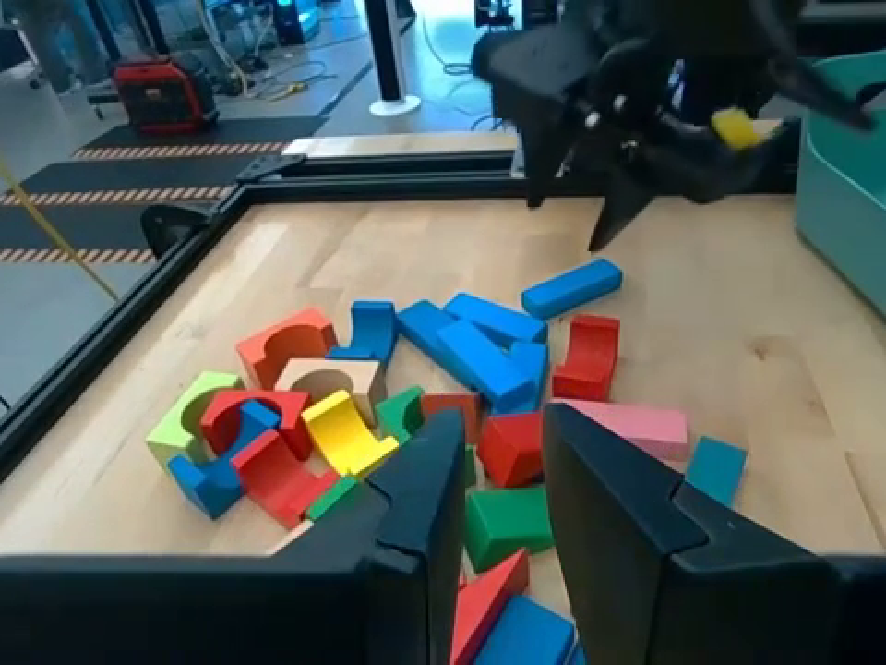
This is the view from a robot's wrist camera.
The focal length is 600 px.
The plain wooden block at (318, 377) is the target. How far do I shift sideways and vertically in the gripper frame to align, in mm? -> Shift 91 millimetres to the left and 94 millimetres down.
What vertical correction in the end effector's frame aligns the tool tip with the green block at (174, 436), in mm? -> The gripper's vertical error to the green block at (174, 436), expressed in its own frame, is 114 millimetres down.
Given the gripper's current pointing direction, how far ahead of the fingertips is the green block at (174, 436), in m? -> 0.21 metres in the pointing direction.
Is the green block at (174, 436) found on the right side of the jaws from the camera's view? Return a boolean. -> false
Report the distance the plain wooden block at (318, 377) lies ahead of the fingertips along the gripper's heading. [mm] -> 245 millimetres ahead.
